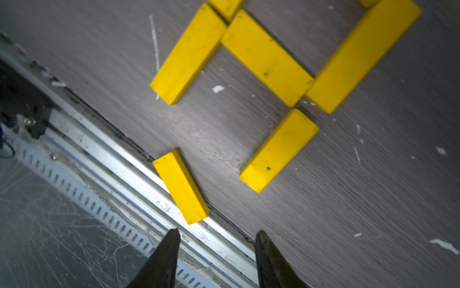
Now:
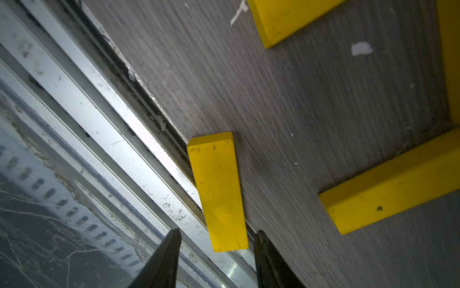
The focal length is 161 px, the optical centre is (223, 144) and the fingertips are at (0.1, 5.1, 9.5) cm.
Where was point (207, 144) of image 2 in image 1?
[161, 158]
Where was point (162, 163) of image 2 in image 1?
[149, 176]
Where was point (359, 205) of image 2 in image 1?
[255, 170]
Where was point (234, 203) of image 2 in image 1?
[186, 188]
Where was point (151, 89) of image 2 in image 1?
[134, 139]
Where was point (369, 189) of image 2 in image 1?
[255, 158]
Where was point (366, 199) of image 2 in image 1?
[257, 165]
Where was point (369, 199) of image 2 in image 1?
[258, 164]
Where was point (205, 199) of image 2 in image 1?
[171, 189]
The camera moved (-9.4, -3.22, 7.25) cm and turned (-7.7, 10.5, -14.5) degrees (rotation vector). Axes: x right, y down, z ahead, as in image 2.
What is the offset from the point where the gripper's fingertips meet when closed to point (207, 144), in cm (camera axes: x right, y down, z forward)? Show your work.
In image 1: (161, 158)
Lens distortion: small
With the camera's turn undone = (161, 158) rotated by (7.7, -10.5, 14.5) degrees = (125, 115)
Disparity in x = 125 - 207 = -82 px
Pixels from centre = 125 - 223 = -98 px
Depth = (focal length × move right - pixels from centre × move ahead) / disparity = (161 × (-9.4) - (-98) × 7.25) / (-82) = (-1513.4 - (-710.5)) / (-82) = -802.9 / (-82) = 9.8 cm
Right of the camera = (x - centre x) × depth / focal length = (207 - 223) × 9.8 / 161 = -1.0 cm
Down from the camera = (y - centre y) × depth / focal length = (144 - 144) × 9.8 / 161 = 0.0 cm
Offset = (right, down, depth) - fingertips = (-1.0, 0.0, 9.8) - (0.1, 5.1, 9.5) = (-1.1, -5.1, 0.3) cm
Between the fingers? no
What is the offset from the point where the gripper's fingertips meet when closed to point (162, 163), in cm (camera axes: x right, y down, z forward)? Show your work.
In image 1: (149, 176)
Lens distortion: small
With the camera's turn undone = (149, 176) rotated by (7.7, -10.5, 14.5) degrees = (107, 131)
Disparity in x = 107 - 162 = -55 px
Pixels from centre = 107 - 223 = -116 px
Depth = (focal length × move right - pixels from centre × move ahead) / disparity = (161 × (-9.4) - (-116) × 7.25) / (-55) = (-1513.4 - (-841)) / (-55) = -672.4 / (-55) = 12.2 cm
Right of the camera = (x - centre x) × depth / focal length = (162 - 223) × 12.2 / 161 = -4.6 cm
Down from the camera = (y - centre y) × depth / focal length = (163 - 144) × 12.2 / 161 = 1.4 cm
Offset = (right, down, depth) - fingertips = (-4.6, 1.4, 12.2) - (0.1, 5.1, 9.5) = (-4.7, -3.7, 2.7) cm
Between the fingers? no
